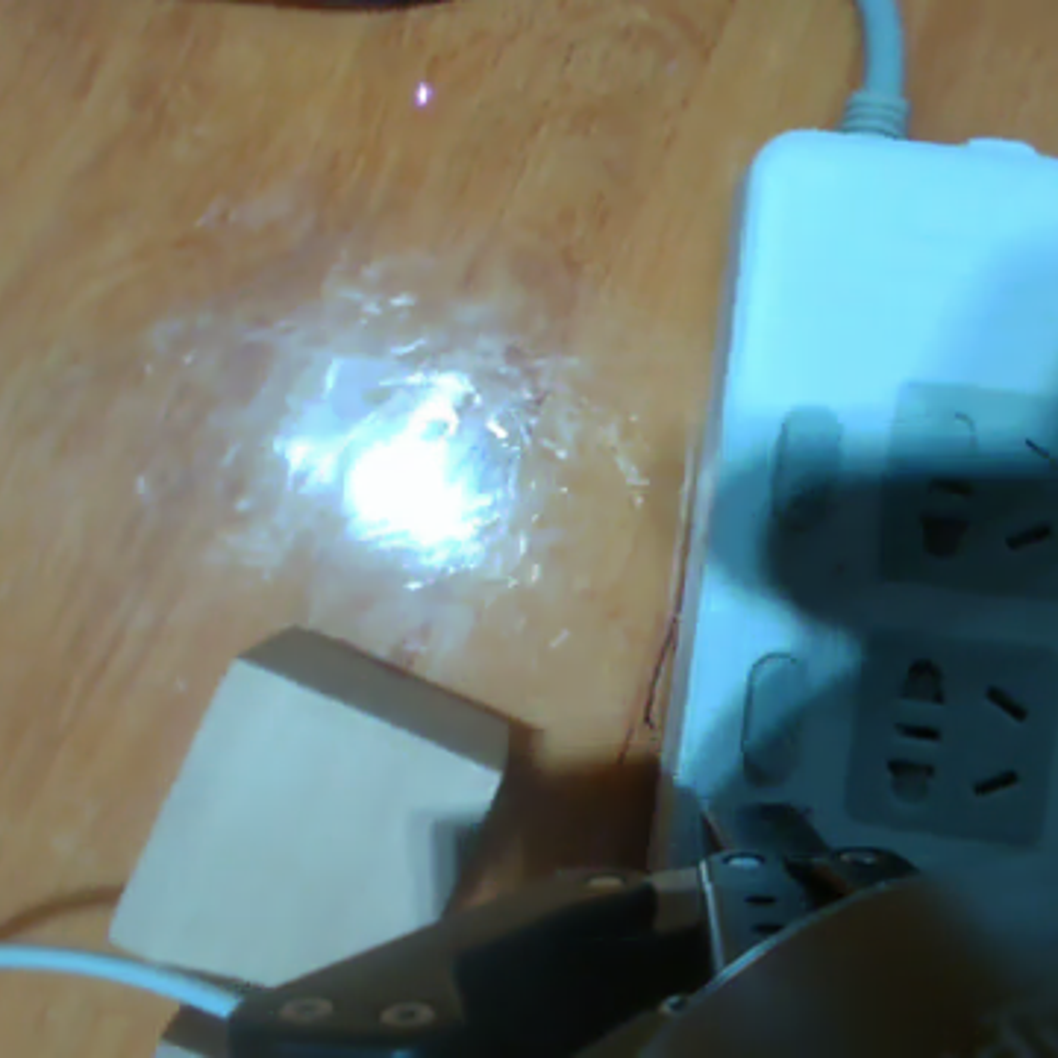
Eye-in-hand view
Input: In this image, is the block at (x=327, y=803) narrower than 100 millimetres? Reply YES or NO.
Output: YES
